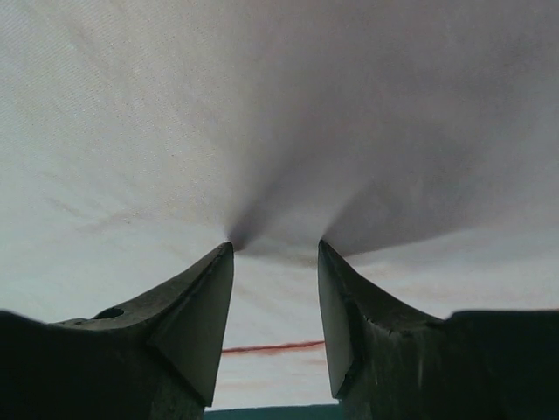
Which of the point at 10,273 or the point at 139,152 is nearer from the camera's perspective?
the point at 139,152

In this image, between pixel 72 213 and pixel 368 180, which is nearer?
pixel 368 180

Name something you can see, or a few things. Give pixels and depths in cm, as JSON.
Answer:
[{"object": "cloth", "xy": [263, 105], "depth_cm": 10.0}]

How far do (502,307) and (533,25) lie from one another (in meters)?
0.128

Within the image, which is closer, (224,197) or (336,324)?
(336,324)

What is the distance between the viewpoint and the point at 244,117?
0.104m

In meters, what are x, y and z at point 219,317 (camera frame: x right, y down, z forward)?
(-0.023, 0.038, 0.120)

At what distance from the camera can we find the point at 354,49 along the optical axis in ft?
0.279

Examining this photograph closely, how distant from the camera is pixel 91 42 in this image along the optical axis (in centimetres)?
9.5

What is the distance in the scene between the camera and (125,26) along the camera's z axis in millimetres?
90

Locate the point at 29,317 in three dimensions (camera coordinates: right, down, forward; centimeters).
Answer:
(-19.5, 8.3, 25.8)

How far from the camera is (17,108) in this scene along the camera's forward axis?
4.55 inches

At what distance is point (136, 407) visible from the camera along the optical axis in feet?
0.206

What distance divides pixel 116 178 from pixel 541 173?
0.147 meters

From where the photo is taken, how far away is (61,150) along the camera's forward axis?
12.7 cm

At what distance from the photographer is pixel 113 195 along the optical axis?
0.141 metres

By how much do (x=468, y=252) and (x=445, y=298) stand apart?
0.119 feet

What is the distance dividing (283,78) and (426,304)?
12.9 cm
